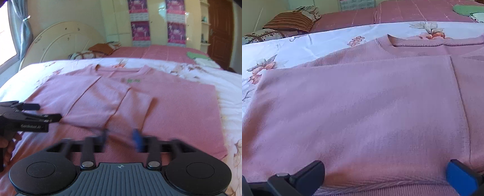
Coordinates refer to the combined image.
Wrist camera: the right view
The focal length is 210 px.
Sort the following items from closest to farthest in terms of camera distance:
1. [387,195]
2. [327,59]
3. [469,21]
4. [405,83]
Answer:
[387,195]
[405,83]
[327,59]
[469,21]

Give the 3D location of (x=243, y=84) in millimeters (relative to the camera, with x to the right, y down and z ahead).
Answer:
(-187, -25, 288)

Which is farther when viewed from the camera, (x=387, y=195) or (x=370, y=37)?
(x=370, y=37)

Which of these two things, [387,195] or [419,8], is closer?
[387,195]

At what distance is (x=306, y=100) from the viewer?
0.697 feet

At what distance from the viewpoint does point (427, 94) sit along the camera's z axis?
0.19 meters

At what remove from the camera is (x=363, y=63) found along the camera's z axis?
254 mm

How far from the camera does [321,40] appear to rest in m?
0.36

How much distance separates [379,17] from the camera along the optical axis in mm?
1366

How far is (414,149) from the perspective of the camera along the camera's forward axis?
0.14 m

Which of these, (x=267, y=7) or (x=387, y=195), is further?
(x=267, y=7)

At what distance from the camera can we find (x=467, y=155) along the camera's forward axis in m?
0.13

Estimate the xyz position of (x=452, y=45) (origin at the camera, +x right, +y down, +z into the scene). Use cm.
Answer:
(12.5, -7.8, 27.3)

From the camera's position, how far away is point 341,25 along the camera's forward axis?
144.6 cm

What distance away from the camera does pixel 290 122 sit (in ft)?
0.62

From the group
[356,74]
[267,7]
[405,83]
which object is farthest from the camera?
[267,7]

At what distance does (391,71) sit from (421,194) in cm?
14.5

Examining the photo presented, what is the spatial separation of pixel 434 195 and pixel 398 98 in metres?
0.10

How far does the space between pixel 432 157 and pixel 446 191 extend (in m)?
0.03

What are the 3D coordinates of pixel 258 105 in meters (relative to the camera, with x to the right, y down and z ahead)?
(-0.120, 0.007, 0.218)

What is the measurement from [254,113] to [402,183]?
0.17 metres

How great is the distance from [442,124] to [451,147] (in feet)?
0.08

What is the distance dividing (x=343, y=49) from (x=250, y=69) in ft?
0.56
